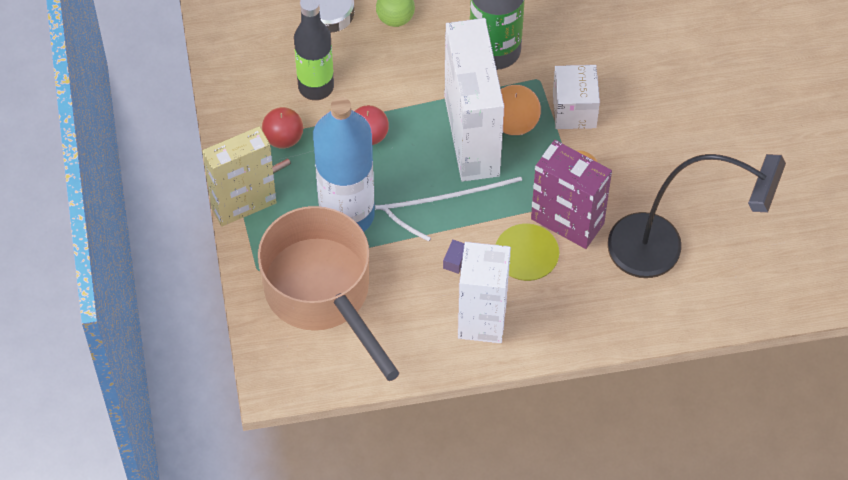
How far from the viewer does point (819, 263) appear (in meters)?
3.42

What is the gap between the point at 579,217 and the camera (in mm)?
3358

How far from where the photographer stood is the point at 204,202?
4239mm

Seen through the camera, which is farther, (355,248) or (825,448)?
(825,448)

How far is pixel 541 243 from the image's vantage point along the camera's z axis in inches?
134.95

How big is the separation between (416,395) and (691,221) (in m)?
0.54

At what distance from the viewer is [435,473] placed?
155.60 inches

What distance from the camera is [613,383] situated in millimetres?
4044

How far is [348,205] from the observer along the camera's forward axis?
3354 mm

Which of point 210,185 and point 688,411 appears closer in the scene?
point 210,185

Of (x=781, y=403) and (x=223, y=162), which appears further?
(x=781, y=403)

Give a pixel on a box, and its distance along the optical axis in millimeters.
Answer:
[473, 99], 3320 millimeters

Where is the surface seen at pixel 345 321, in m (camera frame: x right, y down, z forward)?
(-0.122, 0.126, 3.360)

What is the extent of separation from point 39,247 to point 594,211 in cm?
131.6

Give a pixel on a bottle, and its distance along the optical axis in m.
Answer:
[345, 163], 3.248 m

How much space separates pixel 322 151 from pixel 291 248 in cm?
24.0

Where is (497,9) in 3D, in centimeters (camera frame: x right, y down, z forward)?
(11.7, -36.7, 345.1)

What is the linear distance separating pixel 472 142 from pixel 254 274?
40.0cm

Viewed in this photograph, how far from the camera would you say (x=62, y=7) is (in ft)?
10.49
